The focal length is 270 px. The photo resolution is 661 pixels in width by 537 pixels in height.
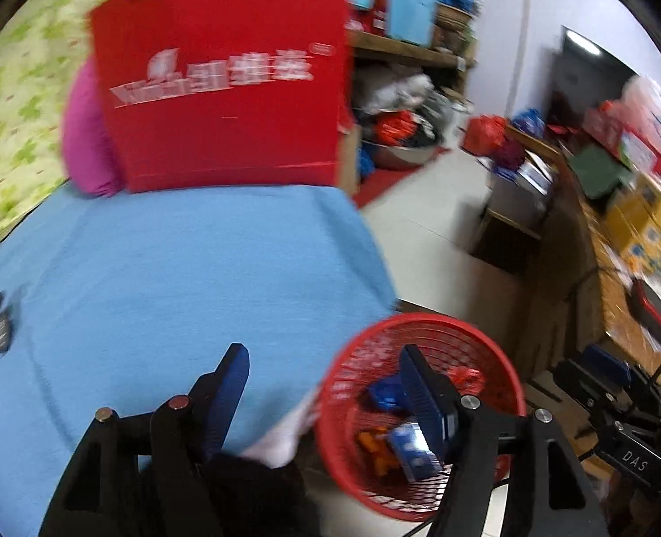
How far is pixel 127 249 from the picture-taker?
27.2cm

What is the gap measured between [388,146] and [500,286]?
763mm

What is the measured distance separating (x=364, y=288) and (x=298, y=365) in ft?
0.386

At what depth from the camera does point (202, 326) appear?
0.728 feet

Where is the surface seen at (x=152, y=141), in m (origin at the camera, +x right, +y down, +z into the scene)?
(-0.237, -0.174, 0.280)

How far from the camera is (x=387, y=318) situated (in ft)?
1.085

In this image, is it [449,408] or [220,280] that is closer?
[449,408]

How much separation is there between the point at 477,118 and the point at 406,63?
3.469ft

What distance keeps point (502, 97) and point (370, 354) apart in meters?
2.281

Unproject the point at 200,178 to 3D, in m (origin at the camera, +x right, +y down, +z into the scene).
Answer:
(-0.184, -0.131, 0.344)

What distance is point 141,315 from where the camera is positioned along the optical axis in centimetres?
21.6

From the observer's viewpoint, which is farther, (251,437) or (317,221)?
(317,221)

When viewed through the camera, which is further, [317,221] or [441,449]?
[317,221]

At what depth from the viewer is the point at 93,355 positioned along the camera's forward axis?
17.9cm

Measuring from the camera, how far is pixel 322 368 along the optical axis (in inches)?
10.41

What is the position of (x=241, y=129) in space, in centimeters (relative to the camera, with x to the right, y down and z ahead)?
(-10.4, -16.8, 28.5)

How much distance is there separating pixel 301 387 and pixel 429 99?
4.613 feet

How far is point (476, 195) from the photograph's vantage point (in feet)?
3.983

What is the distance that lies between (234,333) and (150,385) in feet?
0.299

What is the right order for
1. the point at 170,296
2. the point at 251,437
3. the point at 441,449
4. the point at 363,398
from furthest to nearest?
1. the point at 363,398
2. the point at 170,296
3. the point at 251,437
4. the point at 441,449

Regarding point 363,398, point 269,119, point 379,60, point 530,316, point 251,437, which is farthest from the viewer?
point 379,60

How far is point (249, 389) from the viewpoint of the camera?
0.208 meters

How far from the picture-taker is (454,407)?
0.072 m
